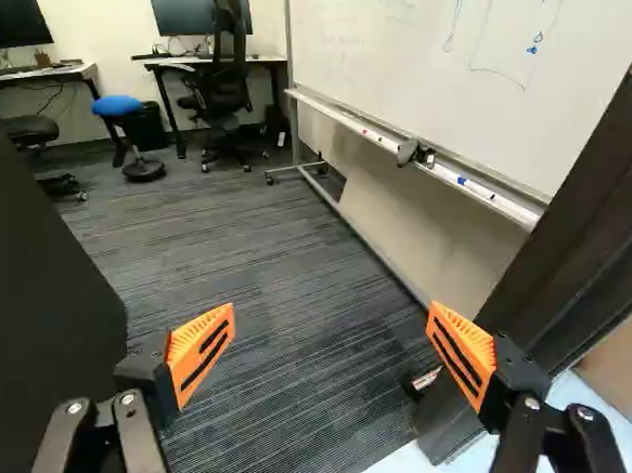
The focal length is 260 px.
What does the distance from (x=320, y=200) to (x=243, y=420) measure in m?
1.50

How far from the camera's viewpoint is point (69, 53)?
7.697 ft

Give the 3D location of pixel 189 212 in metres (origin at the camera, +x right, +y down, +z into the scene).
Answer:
(-0.904, -0.168, 1.879)

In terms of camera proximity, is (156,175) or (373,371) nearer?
(373,371)

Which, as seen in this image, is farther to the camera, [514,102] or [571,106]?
[514,102]

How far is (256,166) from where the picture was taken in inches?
100.18

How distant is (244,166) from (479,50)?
2.09 meters

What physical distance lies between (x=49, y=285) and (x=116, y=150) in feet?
8.31

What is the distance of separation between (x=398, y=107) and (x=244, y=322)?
1.08 meters

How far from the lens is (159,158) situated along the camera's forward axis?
2687mm

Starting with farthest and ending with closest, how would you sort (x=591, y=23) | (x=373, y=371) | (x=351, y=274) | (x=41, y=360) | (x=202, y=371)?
(x=351, y=274)
(x=373, y=371)
(x=41, y=360)
(x=591, y=23)
(x=202, y=371)

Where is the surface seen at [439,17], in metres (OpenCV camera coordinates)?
(0.347, -0.615, 0.736)

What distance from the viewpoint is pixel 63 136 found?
268.4 cm

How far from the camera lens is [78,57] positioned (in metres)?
2.38

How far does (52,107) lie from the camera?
2521mm

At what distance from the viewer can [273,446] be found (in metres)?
0.77

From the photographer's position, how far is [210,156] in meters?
2.74

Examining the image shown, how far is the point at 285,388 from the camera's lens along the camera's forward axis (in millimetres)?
916

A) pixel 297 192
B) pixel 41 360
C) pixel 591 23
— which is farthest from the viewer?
pixel 297 192

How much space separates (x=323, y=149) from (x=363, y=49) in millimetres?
1299

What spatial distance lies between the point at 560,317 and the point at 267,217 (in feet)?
5.46

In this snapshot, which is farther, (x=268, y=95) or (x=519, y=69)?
(x=268, y=95)

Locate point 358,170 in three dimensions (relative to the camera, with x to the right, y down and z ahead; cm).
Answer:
(26.1, -40.9, 161.8)
